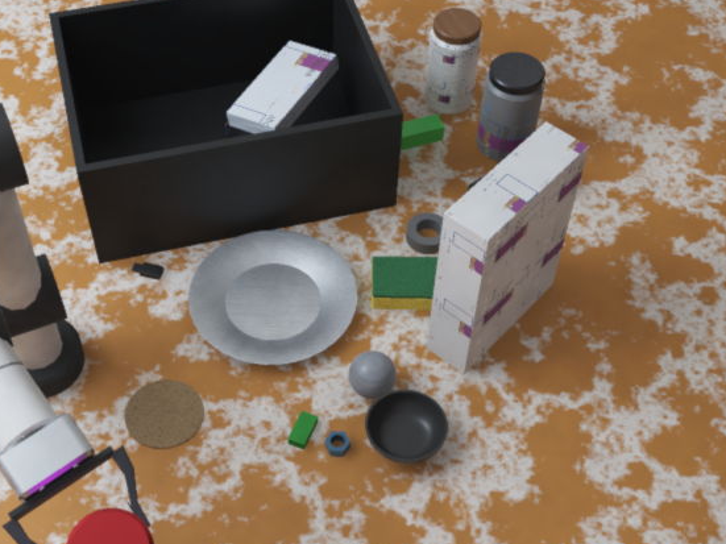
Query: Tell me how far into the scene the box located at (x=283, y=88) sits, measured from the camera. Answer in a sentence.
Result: The box located at (x=283, y=88) is at a depth of 1.50 metres.
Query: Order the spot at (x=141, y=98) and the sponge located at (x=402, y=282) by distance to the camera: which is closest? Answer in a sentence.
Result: Between the spot at (x=141, y=98) and the sponge located at (x=402, y=282), the lens is nearest to the sponge located at (x=402, y=282).
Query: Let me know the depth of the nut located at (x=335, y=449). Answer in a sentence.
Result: The camera sees the nut located at (x=335, y=449) at a depth of 1.28 metres.
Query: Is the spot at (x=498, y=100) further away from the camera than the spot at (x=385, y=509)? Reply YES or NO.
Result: YES
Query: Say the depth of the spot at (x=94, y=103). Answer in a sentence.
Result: The spot at (x=94, y=103) appears at a camera distance of 1.62 metres.
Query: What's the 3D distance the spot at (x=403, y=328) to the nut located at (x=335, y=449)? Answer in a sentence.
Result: The distance separating the spot at (x=403, y=328) and the nut located at (x=335, y=449) is roughly 0.20 metres.
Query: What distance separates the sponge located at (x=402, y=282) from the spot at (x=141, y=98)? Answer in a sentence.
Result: The sponge located at (x=402, y=282) and the spot at (x=141, y=98) are 0.51 metres apart.
